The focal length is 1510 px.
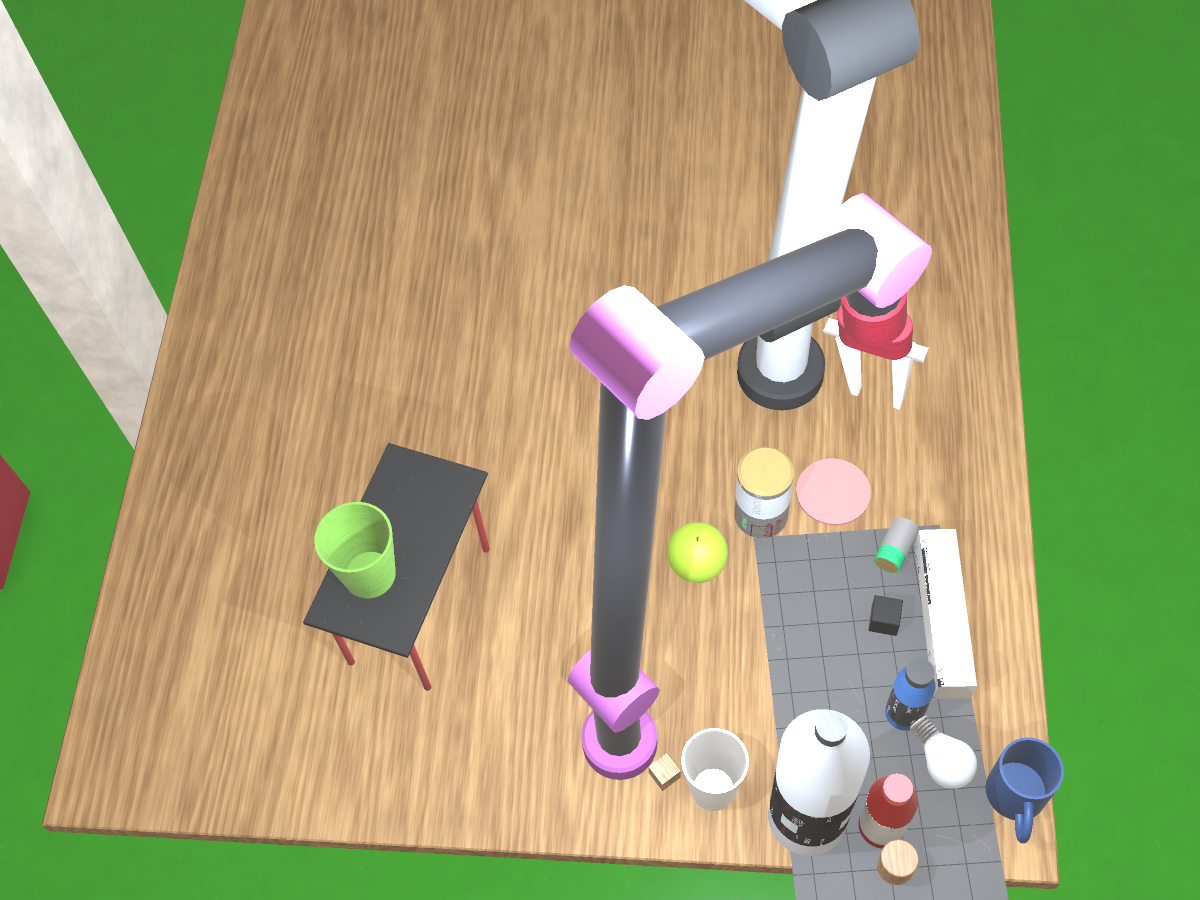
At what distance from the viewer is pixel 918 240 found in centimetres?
122.6

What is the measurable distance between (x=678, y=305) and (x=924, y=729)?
0.799m

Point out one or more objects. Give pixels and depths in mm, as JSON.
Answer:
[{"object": "cylinder", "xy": [897, 862], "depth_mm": 1625}, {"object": "bottle", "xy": [911, 694], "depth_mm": 1647}]

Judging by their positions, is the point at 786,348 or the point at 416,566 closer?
the point at 416,566

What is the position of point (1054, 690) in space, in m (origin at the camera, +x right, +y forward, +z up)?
(0.788, 2.622, -0.417)

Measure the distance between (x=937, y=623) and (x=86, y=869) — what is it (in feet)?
5.154

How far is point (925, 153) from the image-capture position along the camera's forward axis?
214.1cm

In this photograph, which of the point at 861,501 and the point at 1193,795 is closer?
the point at 861,501

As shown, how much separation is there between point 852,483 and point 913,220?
0.425m

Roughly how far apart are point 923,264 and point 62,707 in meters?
1.984

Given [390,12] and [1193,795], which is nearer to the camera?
[390,12]

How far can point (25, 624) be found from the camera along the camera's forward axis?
2773 mm

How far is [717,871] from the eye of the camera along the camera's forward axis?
249.8cm

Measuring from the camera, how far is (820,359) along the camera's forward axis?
6.373 feet

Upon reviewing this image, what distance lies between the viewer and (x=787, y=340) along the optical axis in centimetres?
184.4

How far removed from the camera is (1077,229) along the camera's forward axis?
309.3 cm

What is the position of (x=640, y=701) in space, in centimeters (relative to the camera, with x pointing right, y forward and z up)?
(4.1, 154.9, -25.8)

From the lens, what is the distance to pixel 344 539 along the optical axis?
1649 millimetres
